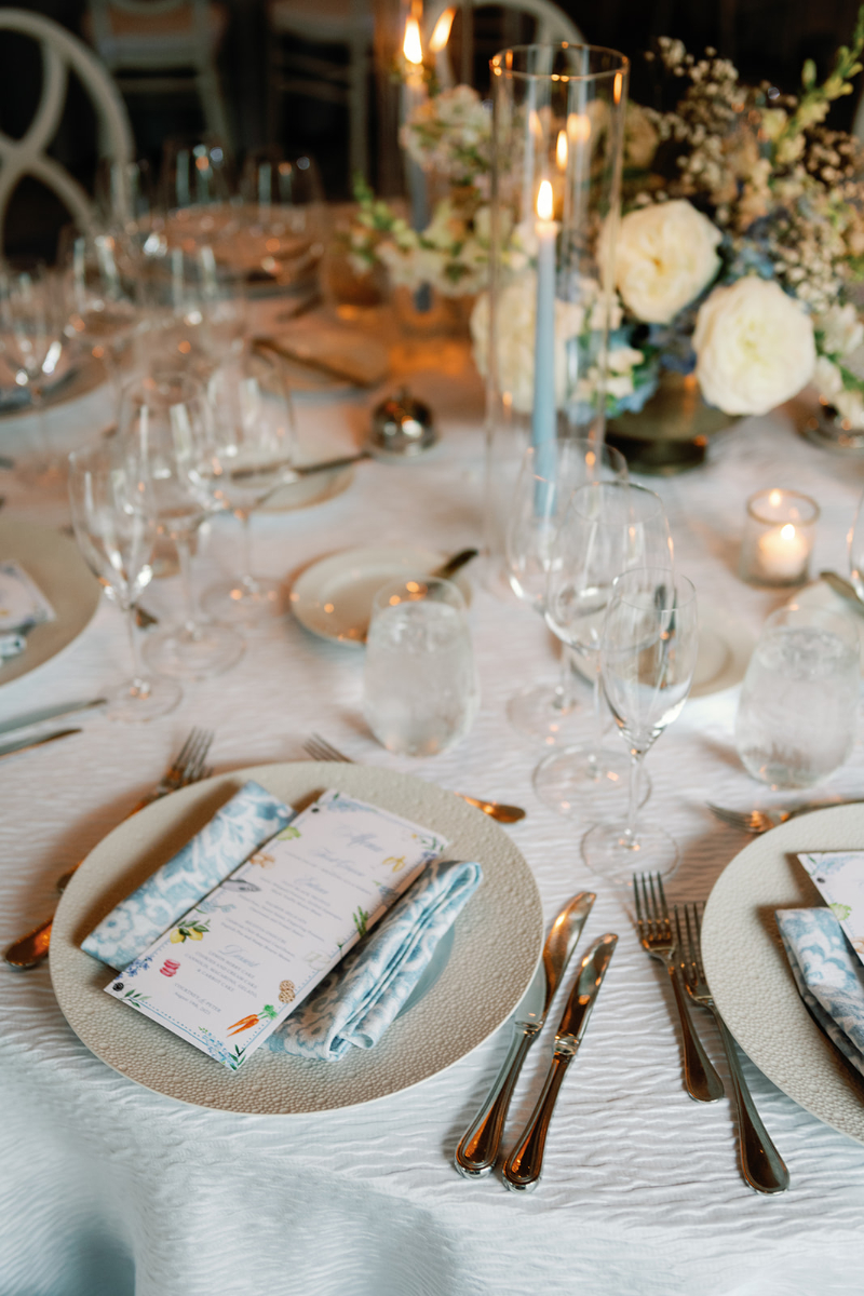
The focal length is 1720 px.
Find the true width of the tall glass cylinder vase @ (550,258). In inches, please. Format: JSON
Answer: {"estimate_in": 4}
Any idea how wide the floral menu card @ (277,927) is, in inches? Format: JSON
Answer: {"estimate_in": 3}
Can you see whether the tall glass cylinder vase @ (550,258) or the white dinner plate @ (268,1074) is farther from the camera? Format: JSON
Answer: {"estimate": "tall glass cylinder vase"}
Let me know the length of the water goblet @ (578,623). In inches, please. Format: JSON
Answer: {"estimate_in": 9}
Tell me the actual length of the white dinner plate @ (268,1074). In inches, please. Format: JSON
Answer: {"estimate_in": 11}
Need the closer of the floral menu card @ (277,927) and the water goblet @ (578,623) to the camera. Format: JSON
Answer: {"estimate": "floral menu card"}
